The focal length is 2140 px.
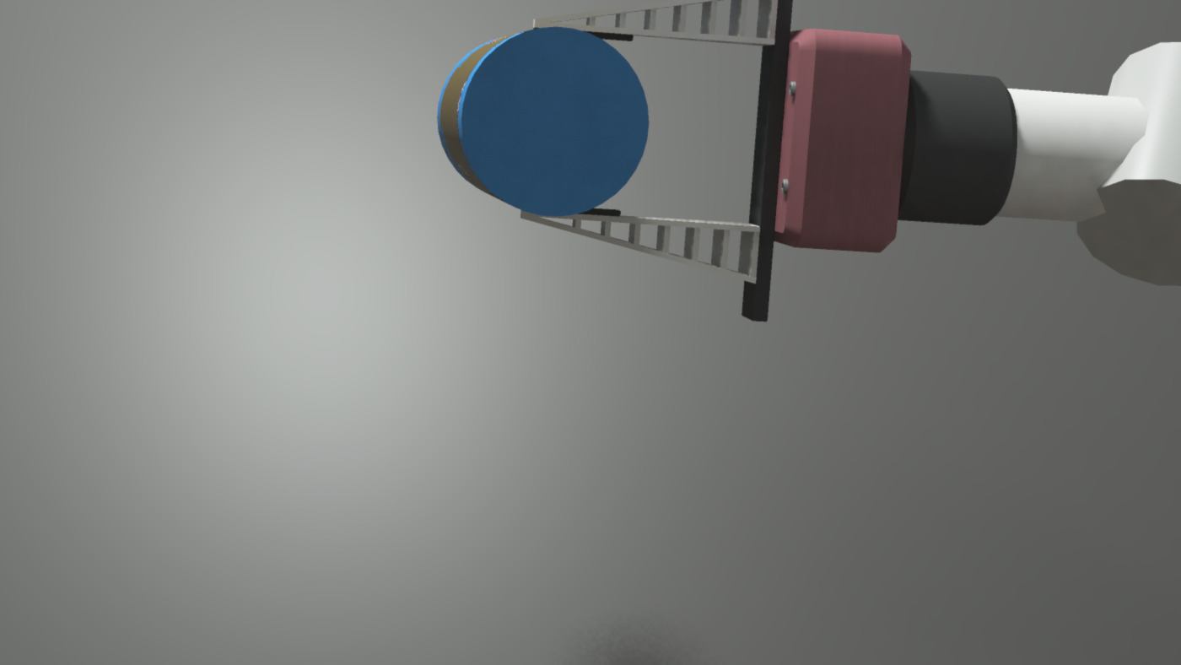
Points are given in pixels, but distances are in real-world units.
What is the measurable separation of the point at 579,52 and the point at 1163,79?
23.5cm

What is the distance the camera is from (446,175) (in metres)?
1.042

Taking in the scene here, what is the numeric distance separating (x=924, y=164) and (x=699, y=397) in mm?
256

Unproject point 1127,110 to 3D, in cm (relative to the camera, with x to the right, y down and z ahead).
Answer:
(19.2, -8.0, 76.8)

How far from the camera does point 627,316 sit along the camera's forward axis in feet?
3.285

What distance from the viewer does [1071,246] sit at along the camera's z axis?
3.377 feet

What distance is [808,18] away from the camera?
3.615 feet

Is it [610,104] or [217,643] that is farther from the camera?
[217,643]

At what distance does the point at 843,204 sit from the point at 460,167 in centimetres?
13.4

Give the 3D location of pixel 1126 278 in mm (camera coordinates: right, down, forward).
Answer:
(255, -26, 1020)

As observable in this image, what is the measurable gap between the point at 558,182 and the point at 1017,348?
1.271ft

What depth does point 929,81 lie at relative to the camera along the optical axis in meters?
0.758

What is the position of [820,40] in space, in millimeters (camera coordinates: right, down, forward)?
(79, -101, 737)

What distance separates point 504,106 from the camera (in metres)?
0.671

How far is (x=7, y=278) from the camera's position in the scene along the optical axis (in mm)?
1003

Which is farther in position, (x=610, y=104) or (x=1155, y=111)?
(x=1155, y=111)

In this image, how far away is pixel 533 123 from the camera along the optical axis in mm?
673

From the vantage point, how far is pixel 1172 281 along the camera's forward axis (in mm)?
791

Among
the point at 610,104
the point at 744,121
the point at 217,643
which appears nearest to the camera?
the point at 610,104

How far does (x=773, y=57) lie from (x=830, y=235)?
0.218 feet

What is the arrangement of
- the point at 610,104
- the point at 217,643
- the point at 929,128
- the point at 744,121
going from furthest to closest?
the point at 744,121 → the point at 217,643 → the point at 929,128 → the point at 610,104

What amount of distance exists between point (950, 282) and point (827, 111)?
296mm

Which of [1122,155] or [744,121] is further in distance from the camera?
[744,121]
